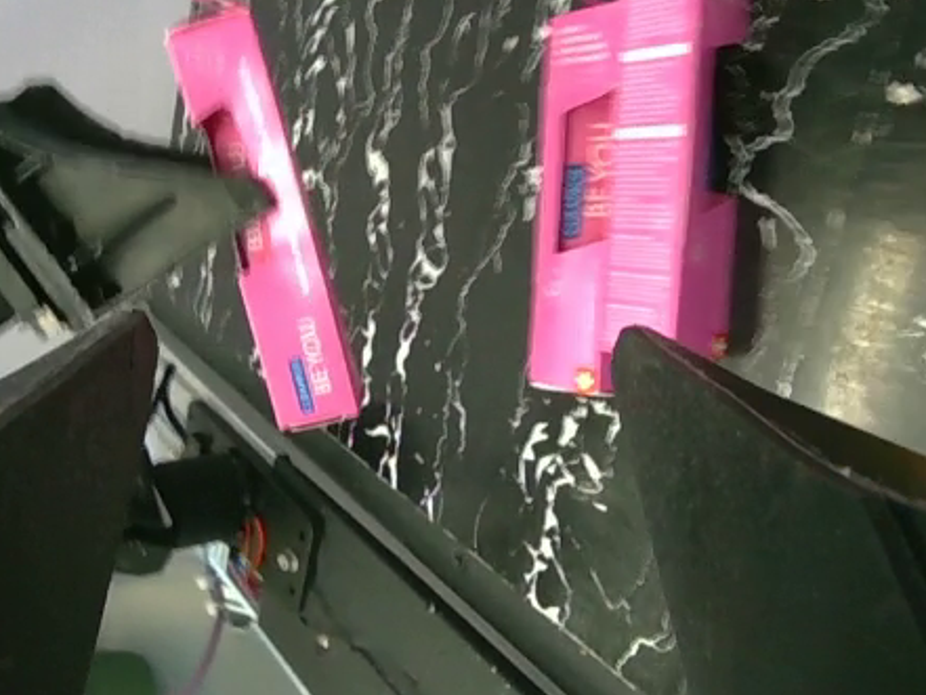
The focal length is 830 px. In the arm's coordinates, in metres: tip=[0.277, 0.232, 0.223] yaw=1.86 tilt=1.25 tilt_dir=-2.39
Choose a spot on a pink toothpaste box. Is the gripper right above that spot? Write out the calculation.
Pink toothpaste box: at (570, 360)
Spot straight below the gripper: (889, 345)
Gap right in the picture: about -0.107 m
Gap up in the picture: about -0.003 m
Picture right, in the arm's axes = (cos(yaw), sin(yaw)) = (cos(1.86), sin(1.86)) = (-0.285, 0.958)
Picture up, in the arm's axes = (-sin(yaw), cos(yaw)) = (-0.958, -0.285)
Move = gap right * picture right + gap up * picture up = -0.107 * (-0.285, 0.958) + (-0.003) * (-0.958, -0.285) = (0.033, -0.102) m
Goal = tip + move = (0.277, 0.232) + (0.033, -0.102) = (0.310, 0.130) m
Distance to move = sqrt(0.033^2 + (-0.102)^2) = 0.107 m
Lined up (within 0.02 m)? 0.107 >= 0.02, so no
